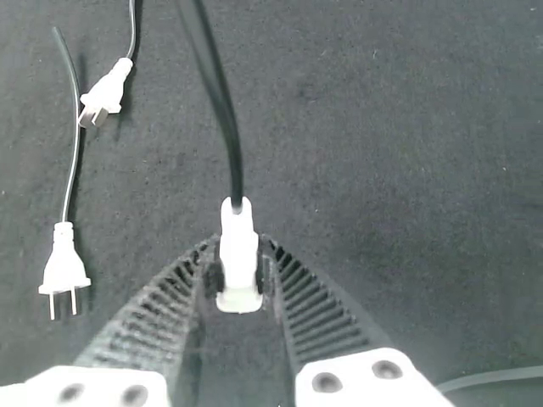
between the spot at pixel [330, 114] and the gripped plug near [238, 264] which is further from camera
The spot at pixel [330, 114]
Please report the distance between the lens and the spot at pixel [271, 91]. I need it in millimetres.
236 mm
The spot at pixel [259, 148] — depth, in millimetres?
226 mm
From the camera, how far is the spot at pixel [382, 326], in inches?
7.6 in
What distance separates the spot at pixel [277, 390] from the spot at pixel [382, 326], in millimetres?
61 mm
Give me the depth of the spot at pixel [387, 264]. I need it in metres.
0.202 m
